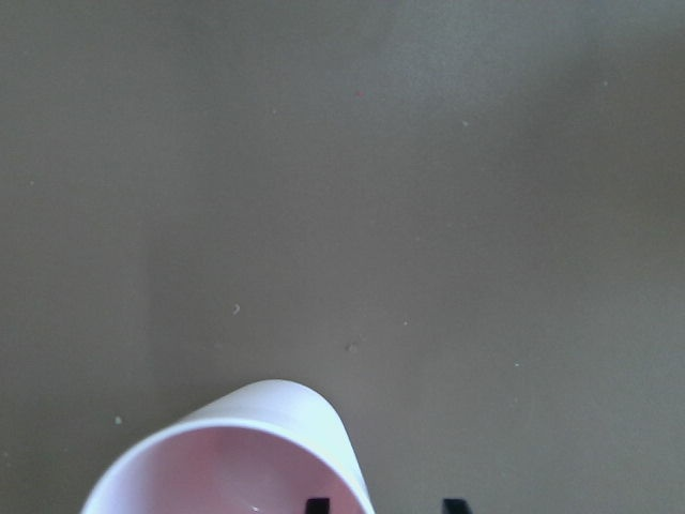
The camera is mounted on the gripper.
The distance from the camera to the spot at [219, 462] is 200mm.
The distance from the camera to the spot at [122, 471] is 121mm.
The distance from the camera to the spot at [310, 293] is 201mm.
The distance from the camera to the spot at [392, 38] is 202mm.
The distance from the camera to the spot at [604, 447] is 199mm.
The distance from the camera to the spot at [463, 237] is 201mm.
